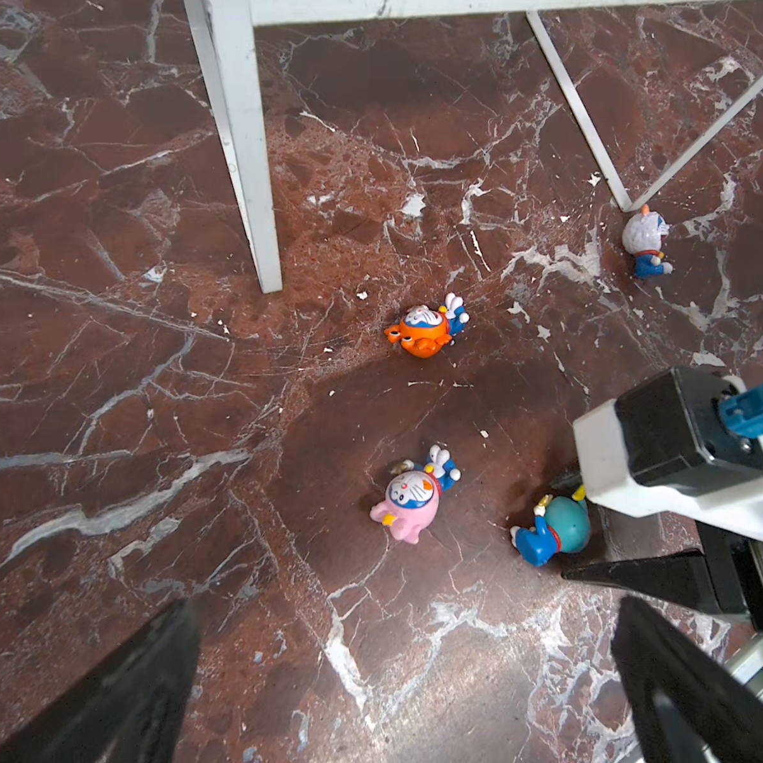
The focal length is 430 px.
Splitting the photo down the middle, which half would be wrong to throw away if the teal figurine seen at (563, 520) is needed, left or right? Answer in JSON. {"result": "right"}
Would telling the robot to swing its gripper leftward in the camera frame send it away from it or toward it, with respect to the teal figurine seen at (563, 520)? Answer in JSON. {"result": "away from it"}
